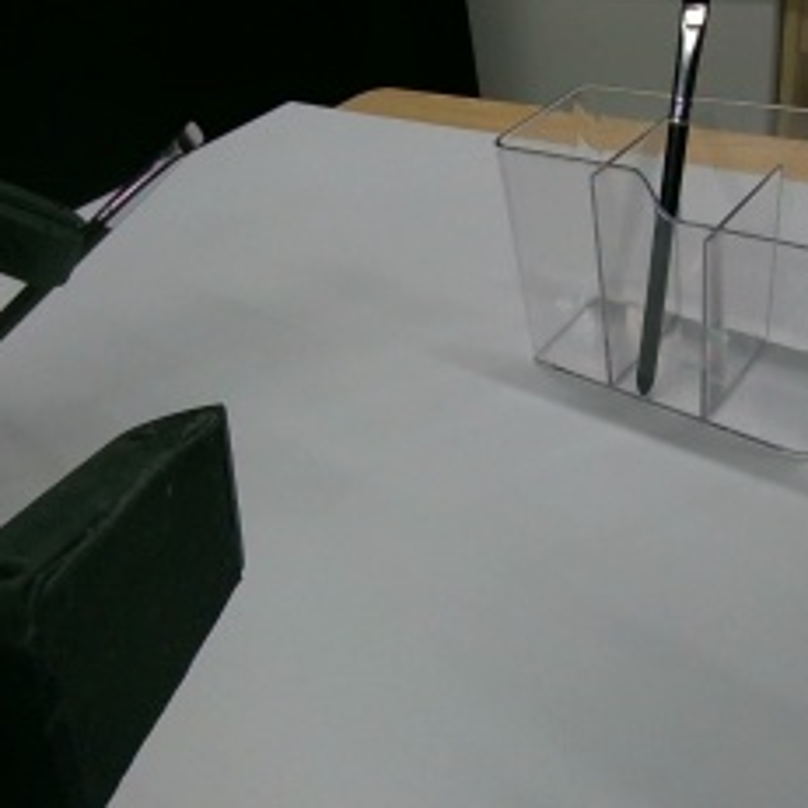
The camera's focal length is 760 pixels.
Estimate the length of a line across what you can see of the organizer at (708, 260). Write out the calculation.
True size ≈ 11.3 cm
Edges: (650, 399), (715, 98)
Size in the image = √((715 - 650)² + (399 - 98)²) = 308 px
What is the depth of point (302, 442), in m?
0.319
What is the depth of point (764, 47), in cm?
138.5
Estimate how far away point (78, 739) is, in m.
0.061
